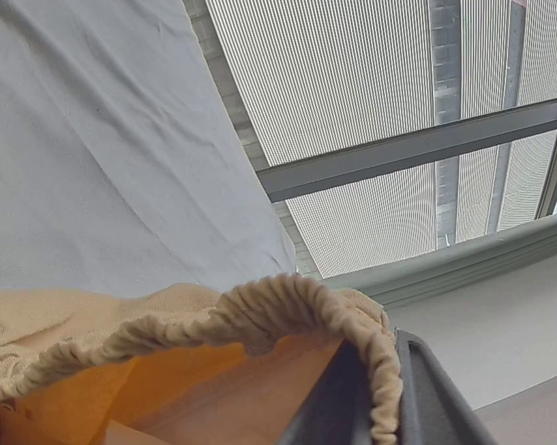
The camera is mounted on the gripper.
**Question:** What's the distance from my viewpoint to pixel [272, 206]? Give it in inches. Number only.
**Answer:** 59.8

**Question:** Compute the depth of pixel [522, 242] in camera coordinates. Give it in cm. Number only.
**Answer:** 173.5

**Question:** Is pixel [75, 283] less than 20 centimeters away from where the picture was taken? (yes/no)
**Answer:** no

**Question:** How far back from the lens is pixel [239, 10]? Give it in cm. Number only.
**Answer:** 104.2

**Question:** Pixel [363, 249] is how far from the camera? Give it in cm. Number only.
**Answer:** 189.2

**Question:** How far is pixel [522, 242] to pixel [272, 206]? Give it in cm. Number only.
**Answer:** 153.5

